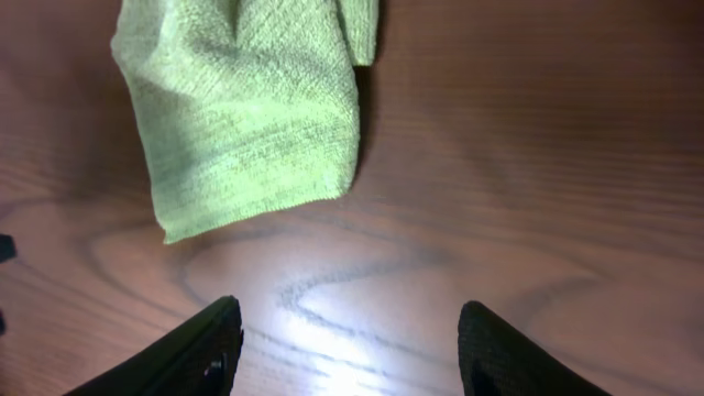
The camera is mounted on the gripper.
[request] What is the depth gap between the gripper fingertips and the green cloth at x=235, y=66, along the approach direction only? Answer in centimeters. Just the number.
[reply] 14.2
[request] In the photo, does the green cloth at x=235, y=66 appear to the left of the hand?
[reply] Yes
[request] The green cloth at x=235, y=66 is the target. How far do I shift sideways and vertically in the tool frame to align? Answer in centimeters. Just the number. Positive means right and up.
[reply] -6.5, 5.4
